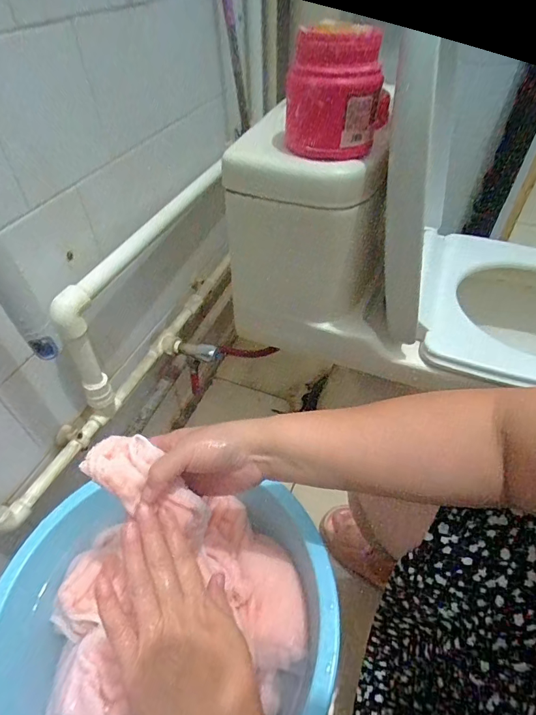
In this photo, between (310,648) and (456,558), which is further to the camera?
(310,648)

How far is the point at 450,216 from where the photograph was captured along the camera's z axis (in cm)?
101.3

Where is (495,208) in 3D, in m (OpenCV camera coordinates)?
(0.637, -0.418, 1.113)

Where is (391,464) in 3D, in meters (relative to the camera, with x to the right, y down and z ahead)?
(0.100, 0.087, 0.322)

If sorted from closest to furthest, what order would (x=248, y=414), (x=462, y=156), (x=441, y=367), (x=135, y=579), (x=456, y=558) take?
(x=135, y=579), (x=456, y=558), (x=441, y=367), (x=462, y=156), (x=248, y=414)

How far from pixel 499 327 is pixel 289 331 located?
1.555 feet

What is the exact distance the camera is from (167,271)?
82.7 centimetres

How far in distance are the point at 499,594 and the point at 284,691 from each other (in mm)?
237

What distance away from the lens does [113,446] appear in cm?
33.8

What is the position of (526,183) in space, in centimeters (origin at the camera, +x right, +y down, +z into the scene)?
(69.8, -46.9, 107.1)

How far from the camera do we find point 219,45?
740mm

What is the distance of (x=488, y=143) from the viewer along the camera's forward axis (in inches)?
31.29

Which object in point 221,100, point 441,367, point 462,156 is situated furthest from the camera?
point 221,100

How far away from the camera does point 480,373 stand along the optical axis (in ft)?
1.748

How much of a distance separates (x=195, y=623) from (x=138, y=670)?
44 millimetres

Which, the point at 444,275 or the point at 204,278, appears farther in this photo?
the point at 204,278

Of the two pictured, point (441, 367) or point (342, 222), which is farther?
point (441, 367)

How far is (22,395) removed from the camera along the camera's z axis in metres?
0.510

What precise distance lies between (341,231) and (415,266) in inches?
17.24

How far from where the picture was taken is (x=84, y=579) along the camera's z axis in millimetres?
454

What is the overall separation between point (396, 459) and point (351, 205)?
0.965 feet

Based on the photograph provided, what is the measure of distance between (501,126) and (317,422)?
779 millimetres

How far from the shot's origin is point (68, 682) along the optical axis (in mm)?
398
